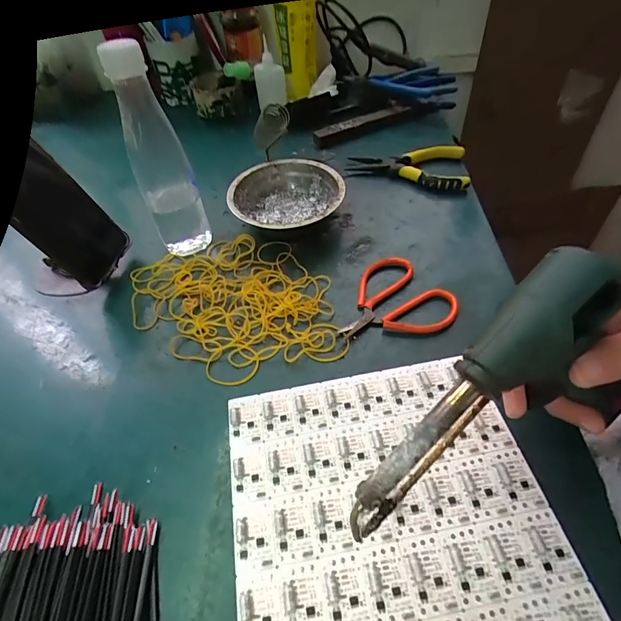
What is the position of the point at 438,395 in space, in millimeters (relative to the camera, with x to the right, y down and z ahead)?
(102, 67, 308)

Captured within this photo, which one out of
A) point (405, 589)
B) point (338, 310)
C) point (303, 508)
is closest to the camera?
point (405, 589)

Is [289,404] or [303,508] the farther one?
[289,404]

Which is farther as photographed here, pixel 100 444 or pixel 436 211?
pixel 436 211

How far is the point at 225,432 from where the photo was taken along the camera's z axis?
298 millimetres

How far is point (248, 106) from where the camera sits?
62.4 cm

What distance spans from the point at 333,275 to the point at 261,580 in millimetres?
262

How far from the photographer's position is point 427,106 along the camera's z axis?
52.1 cm

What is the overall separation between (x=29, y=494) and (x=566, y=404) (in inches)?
14.48

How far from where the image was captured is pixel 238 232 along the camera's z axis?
0.437 meters

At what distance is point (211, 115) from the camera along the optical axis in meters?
0.595

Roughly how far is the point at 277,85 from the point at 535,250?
60.7 centimetres

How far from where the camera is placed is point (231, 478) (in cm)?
27.4

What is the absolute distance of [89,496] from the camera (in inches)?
10.67

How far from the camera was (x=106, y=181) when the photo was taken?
1.223 ft

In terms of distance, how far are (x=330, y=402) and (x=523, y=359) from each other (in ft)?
0.498

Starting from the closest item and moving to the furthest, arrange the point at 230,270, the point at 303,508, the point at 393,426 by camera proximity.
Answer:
the point at 303,508, the point at 393,426, the point at 230,270

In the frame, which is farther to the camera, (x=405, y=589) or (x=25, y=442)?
(x=25, y=442)

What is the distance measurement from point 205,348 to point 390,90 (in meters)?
0.432

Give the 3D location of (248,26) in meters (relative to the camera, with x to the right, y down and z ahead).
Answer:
(-0.098, -0.447, 0.608)

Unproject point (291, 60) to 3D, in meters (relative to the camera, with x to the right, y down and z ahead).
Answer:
(-0.028, -0.376, 0.580)

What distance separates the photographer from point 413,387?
12.30 inches

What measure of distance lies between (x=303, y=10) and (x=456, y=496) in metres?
0.600
